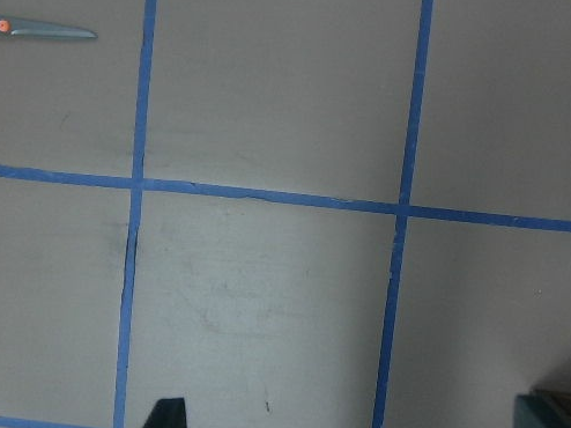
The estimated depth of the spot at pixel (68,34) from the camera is 0.478 meters.
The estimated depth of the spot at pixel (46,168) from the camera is 0.494 meters.
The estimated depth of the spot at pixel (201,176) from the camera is 0.485 meters.
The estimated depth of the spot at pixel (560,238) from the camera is 0.468 meters.
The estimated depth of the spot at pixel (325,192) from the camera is 0.478 meters.
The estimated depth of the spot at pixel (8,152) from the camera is 0.495 meters.
